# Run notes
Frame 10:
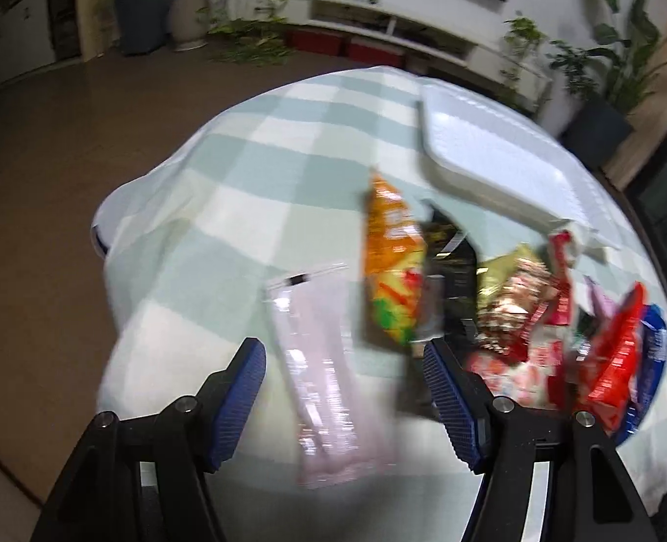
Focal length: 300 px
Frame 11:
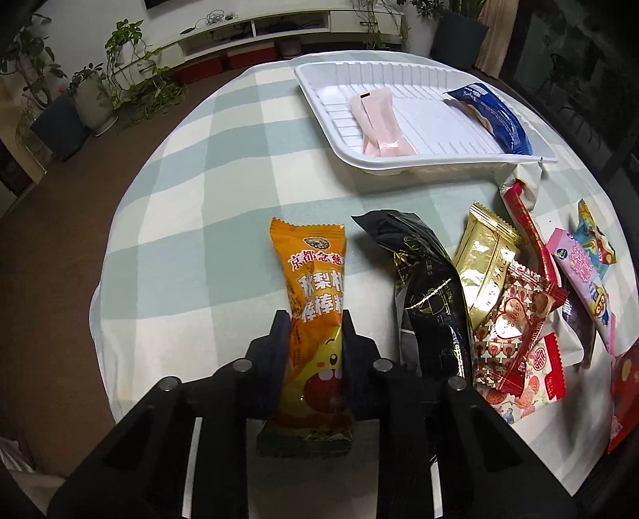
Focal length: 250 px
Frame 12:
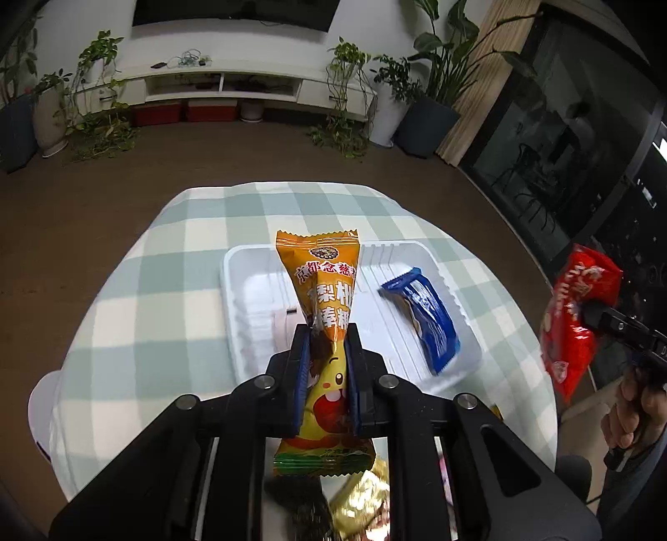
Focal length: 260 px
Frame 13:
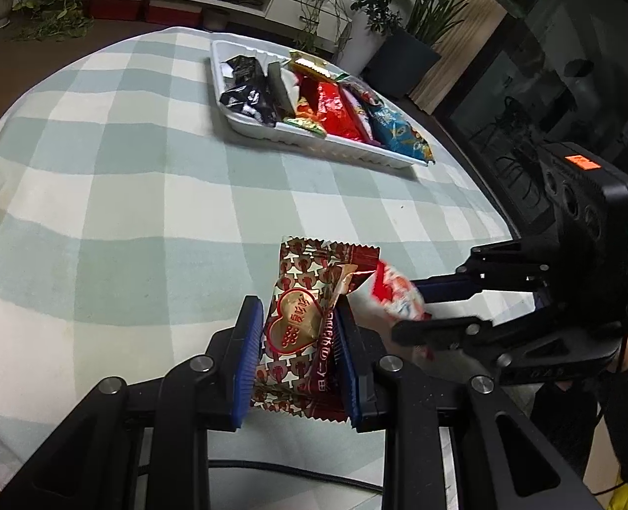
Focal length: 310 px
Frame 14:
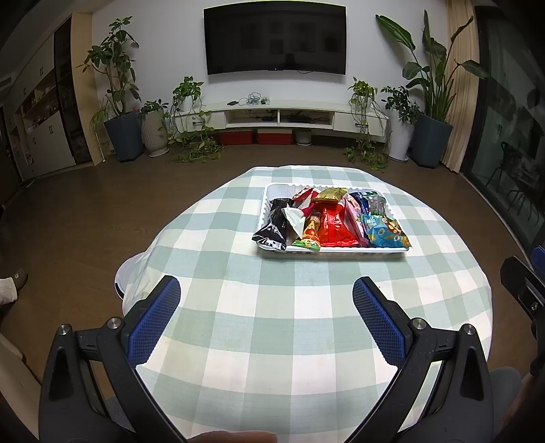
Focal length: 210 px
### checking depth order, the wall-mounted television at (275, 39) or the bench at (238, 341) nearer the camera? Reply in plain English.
Closer: the bench

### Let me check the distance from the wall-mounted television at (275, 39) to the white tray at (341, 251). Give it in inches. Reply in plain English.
approx 80.0 inches

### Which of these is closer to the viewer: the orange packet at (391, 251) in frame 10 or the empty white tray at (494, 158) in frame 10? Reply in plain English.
The orange packet is nearer.

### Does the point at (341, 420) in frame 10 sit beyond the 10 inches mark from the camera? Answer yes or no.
no

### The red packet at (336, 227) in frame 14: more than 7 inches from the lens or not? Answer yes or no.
yes

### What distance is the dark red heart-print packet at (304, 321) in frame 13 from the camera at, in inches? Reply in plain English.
Around 4.4 inches.

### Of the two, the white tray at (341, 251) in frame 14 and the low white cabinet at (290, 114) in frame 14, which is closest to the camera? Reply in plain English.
The white tray, it seems.

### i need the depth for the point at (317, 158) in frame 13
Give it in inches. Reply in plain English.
I'd say 11.8 inches.

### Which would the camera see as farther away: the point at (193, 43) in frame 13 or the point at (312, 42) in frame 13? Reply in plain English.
The point at (312, 42) in frame 13 is the more distant one.

